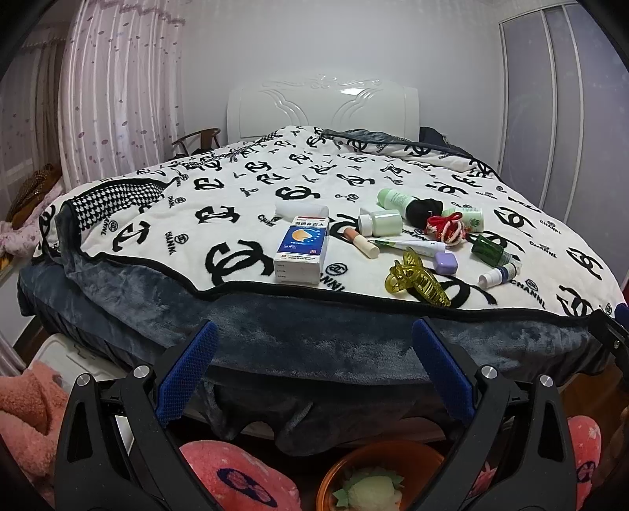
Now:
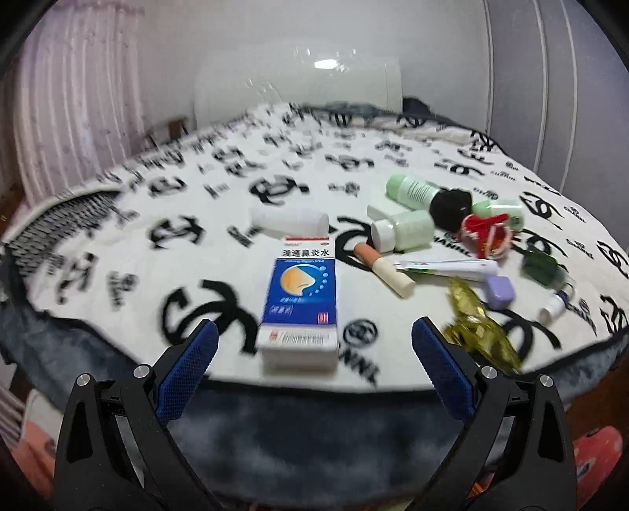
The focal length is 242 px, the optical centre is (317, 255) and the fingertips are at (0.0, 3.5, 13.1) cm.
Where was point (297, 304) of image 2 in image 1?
[299, 244]
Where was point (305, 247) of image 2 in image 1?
[309, 221]
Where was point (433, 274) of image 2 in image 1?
[392, 246]
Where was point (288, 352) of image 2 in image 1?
[291, 269]
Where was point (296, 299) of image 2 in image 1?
[299, 243]
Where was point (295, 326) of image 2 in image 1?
[296, 253]
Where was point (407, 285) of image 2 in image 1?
[372, 249]
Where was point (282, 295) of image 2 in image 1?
[291, 240]
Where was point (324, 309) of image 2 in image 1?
[314, 248]
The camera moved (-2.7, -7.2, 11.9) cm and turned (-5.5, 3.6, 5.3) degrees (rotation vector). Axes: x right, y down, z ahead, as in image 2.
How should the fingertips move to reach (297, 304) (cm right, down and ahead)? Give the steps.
In image 1: (299, 244)
Lens distortion: small
Corrected for the turn = (299, 244) rotated by (5.5, -3.6, -5.3) degrees = (281, 223)
Shift in y = 223 − 304 = -81 px
Pixels from centre = 223 − 255 = -32 px
Depth = (focal length × move down − pixels from centre × move ahead) ÷ shift = (242 × (-7.2) − (-32) × 11.9) ÷ (-81) = (-1742.4 − (-380.8)) ÷ (-81) = -1361.6 ÷ (-81) = 16.8 cm
Right of the camera = (x − centre x) × depth ÷ focal length = (297 − 317) × 16.8 ÷ 242 = -1.4 cm
Down from the camera = (y − centre y) × depth ÷ focal length = (304 − 255) × 16.8 ÷ 242 = 3.4 cm
From the fingertips = (right, down, depth) − fingertips = (-1.4, 3.4, 16.8) − (0.0, 3.5, 13.1) = (-1.4, -0.1, 3.7) cm
Would closing now pinch that exact spot? no
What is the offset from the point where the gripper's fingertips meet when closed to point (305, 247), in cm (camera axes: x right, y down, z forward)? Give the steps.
In image 1: (309, 221)
Lens distortion: small
Corrected for the turn = (309, 221) rotated by (5.5, -3.6, -5.3) degrees = (289, 198)
Shift in y = 198 − 247 = -49 px
Pixels from centre = 198 − 255 = -57 px
Depth = (focal length × move down − pixels from centre × move ahead) ÷ shift = (242 × (-7.2) − (-57) × 11.9) ÷ (-49) = (-1742.4 − (-678.3)) ÷ (-49) = -1064.1 ÷ (-49) = 21.7 cm
Right of the camera = (x − centre x) × depth ÷ focal length = (305 − 317) × 21.7 ÷ 242 = -1.1 cm
Down from the camera = (y − centre y) × depth ÷ focal length = (247 − 255) × 21.7 ÷ 242 = -0.7 cm
From the fingertips = (right, down, depth) − fingertips = (-1.1, -0.7, 21.7) − (0.0, 3.5, 13.1) = (-1.1, -4.2, 8.6) cm
Would closing now pinch that exact spot? no
